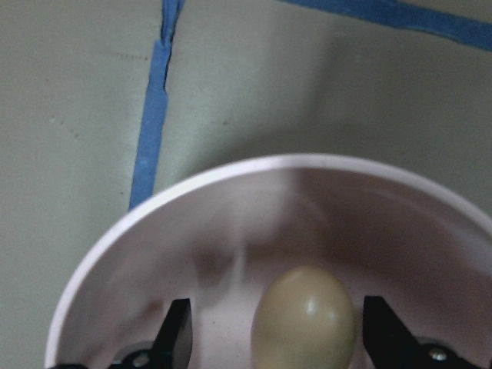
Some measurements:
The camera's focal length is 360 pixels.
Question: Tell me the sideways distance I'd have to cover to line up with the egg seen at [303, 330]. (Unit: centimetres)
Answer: right: 0.8 centimeters

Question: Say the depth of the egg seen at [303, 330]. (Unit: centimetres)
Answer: 13.1 centimeters

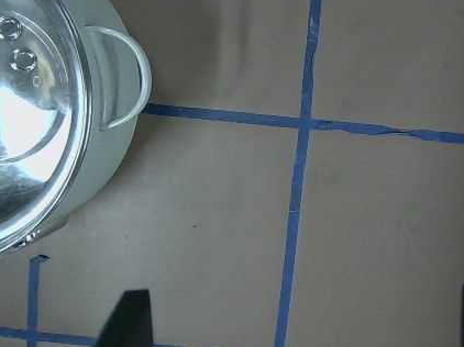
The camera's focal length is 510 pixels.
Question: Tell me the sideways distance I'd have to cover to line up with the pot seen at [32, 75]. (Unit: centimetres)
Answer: left: 21.1 centimeters

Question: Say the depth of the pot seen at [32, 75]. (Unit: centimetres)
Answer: 43.6 centimeters

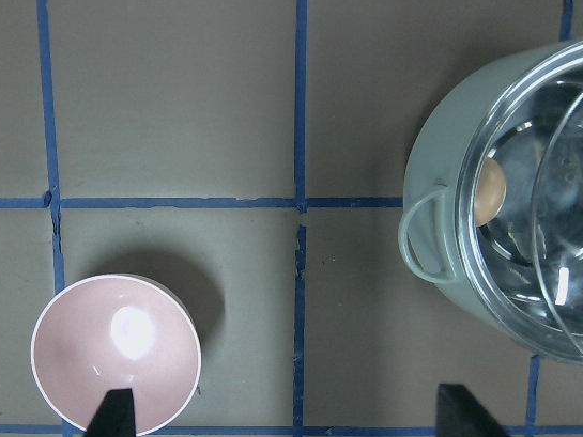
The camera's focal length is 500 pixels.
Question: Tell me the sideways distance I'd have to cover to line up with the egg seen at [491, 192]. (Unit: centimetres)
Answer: right: 18.7 centimeters

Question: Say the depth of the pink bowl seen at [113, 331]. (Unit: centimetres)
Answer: 49.4 centimeters

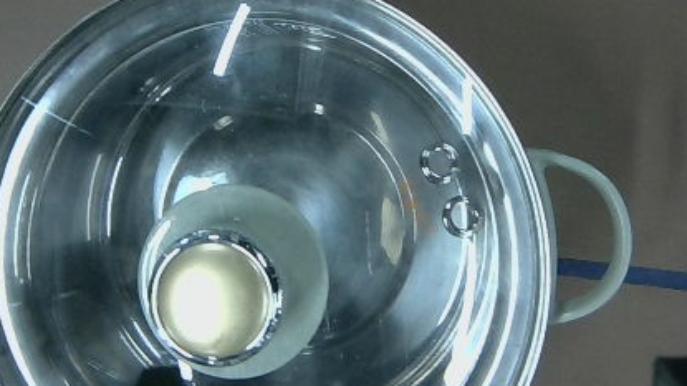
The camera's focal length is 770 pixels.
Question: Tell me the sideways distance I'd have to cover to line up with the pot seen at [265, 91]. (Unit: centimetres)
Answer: left: 6.0 centimeters

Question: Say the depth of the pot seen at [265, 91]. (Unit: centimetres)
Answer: 40.3 centimeters

